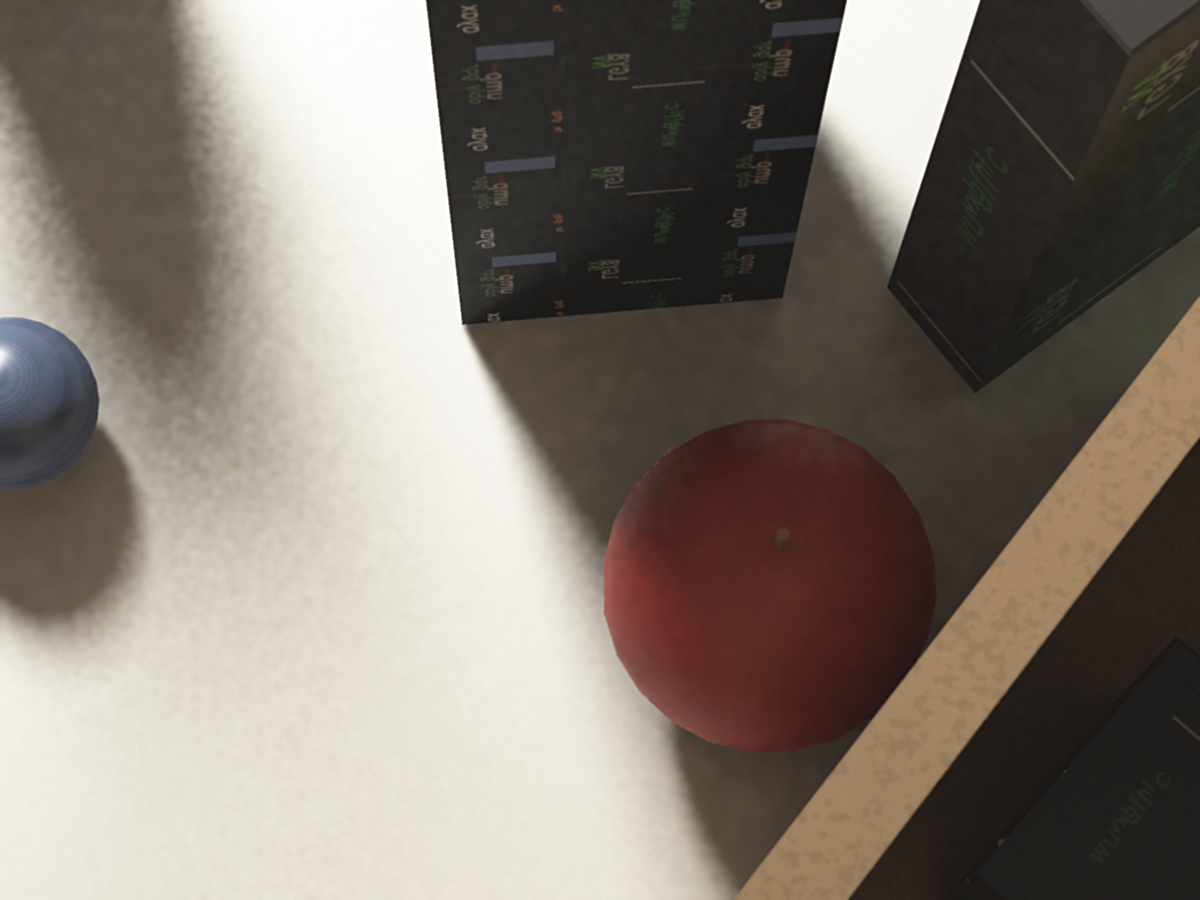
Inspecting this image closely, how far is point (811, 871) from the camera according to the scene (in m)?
0.41

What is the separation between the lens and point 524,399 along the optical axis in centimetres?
66.5

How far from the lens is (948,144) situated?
580mm

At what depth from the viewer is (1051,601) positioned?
0.43 m

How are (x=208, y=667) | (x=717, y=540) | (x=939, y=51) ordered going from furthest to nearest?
(x=939, y=51), (x=208, y=667), (x=717, y=540)

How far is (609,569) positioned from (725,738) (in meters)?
0.04

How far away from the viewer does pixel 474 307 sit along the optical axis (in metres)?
0.66

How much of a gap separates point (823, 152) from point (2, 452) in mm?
211

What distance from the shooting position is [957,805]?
635 mm

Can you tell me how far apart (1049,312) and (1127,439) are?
0.689 feet

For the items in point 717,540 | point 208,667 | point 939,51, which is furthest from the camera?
point 939,51

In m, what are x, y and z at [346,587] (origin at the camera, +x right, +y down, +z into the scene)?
(-0.059, 0.032, 0.651)

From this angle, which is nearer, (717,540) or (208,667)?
(717,540)

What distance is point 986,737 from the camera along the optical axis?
2.099 feet

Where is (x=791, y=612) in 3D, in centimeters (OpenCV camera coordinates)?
(4.0, 3.4, 58.3)

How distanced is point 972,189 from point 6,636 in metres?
0.25

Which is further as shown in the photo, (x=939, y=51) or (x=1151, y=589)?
(x=939, y=51)

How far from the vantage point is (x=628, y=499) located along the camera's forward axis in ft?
2.02

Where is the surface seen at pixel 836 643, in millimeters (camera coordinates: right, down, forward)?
(50, 41, 585)

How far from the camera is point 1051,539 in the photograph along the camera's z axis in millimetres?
429

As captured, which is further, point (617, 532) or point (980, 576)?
point (980, 576)

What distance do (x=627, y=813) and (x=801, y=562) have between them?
0.287 feet

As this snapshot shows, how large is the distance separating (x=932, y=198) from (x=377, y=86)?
0.15 metres
